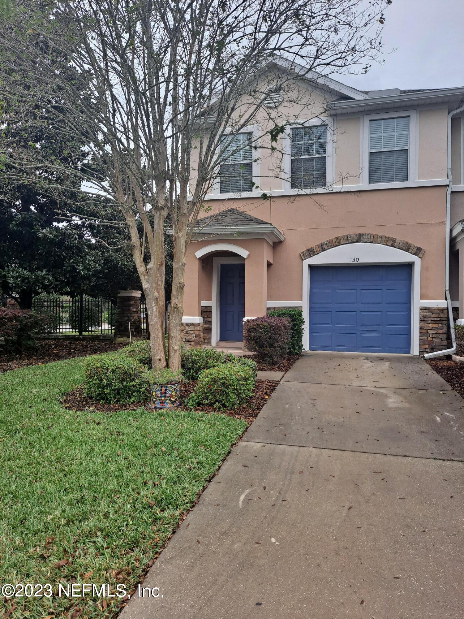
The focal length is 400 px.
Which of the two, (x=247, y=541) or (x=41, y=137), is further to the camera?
(x=41, y=137)

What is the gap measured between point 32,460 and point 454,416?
16.5 ft

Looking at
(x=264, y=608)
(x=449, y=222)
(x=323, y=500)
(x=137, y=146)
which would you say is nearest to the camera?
(x=264, y=608)

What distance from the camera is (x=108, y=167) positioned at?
6535 mm

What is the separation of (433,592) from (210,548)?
1.33m

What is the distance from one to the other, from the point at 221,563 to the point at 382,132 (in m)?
11.1

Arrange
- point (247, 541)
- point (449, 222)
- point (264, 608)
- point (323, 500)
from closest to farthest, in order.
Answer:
point (264, 608) → point (247, 541) → point (323, 500) → point (449, 222)

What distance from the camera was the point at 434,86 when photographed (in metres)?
11.3

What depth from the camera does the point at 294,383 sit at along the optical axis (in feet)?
23.1

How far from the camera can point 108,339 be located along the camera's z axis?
13250mm

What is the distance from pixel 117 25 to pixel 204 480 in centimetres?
584

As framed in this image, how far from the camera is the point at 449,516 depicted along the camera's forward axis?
9.75ft

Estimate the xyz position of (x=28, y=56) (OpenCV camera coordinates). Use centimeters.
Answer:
(-304, -378, 597)

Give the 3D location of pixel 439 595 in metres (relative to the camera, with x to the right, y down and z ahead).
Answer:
(1.15, 1.59, 2.22)

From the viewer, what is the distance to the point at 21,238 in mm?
11438

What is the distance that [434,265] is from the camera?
1026cm

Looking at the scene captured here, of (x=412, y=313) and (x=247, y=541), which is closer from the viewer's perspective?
(x=247, y=541)

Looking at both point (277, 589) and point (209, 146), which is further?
point (209, 146)

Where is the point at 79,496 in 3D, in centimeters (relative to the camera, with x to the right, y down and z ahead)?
(-120, 147, 314)

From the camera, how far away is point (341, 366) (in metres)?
8.58

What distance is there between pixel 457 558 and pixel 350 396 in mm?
3772

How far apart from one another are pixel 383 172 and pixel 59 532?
10.9m

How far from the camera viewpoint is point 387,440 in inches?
175
